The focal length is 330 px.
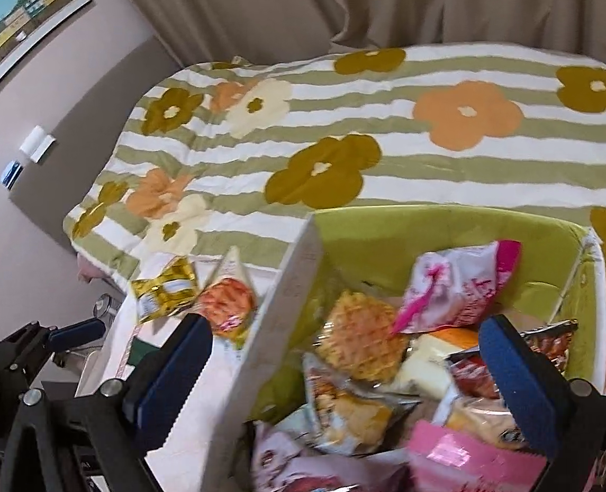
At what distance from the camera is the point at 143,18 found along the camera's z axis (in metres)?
1.299

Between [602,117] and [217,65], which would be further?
[217,65]

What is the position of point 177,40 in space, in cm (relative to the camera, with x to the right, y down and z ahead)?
(-72.0, -108.6, 141.1)

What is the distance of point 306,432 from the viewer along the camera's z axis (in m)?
0.233

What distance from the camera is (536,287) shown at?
0.245m

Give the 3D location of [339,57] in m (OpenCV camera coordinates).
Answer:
(0.120, -0.702, 1.062)

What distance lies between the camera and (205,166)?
1.043 meters

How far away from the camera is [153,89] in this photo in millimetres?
1331

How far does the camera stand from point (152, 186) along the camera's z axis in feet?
3.403

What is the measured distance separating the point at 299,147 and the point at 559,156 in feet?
2.197

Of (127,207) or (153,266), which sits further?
(127,207)

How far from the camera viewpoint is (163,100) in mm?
1285

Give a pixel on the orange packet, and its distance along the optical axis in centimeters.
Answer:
(226, 304), 34.8 centimeters

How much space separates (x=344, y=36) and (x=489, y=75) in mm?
644

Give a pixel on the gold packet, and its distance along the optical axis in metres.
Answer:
(165,289), 0.465 metres

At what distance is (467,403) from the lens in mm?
178

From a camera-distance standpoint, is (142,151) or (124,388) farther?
(142,151)

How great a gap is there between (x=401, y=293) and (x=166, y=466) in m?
0.394

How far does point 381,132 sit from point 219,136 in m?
0.613
